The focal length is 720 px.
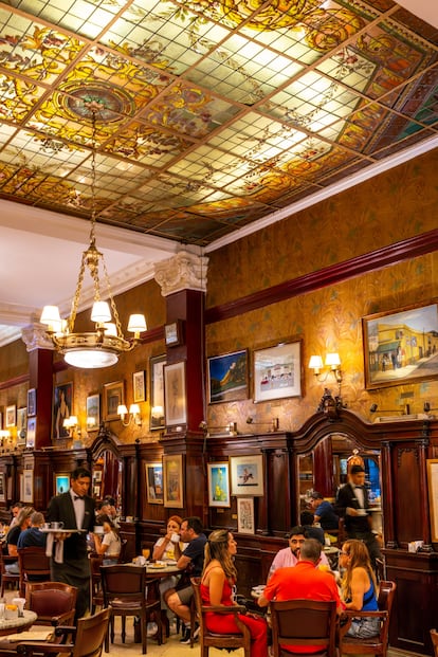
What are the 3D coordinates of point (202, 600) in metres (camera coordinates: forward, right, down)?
(6.07, -0.14, 2.31)

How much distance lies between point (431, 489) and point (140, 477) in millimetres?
6114

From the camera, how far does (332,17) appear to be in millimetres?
5996

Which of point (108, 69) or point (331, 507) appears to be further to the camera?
point (331, 507)

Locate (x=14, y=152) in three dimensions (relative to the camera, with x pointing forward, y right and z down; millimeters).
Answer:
(8344, -2388, -2048)

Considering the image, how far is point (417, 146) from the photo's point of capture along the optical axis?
805 cm

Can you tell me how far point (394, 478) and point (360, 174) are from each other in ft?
12.1

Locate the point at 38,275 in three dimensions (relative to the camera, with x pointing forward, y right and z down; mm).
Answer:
(13445, -3390, -994)

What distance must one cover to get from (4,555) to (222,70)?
7972 mm

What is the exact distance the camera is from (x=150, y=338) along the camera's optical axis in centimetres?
1255

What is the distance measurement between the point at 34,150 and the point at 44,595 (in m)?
4.97

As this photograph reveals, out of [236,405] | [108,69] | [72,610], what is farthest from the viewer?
[236,405]

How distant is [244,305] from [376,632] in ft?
17.7

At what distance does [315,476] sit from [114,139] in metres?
4.68

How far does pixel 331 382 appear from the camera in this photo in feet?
29.0

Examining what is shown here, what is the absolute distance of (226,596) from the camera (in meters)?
6.09

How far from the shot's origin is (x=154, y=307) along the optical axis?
1252 centimetres

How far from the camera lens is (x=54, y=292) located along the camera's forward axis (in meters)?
14.7

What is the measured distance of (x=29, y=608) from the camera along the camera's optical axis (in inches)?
221

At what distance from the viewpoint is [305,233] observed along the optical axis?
9.60 metres

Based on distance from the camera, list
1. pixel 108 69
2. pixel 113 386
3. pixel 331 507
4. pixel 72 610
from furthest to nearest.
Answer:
1. pixel 113 386
2. pixel 331 507
3. pixel 108 69
4. pixel 72 610

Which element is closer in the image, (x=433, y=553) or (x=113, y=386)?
(x=433, y=553)

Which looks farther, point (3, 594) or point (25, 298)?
point (25, 298)
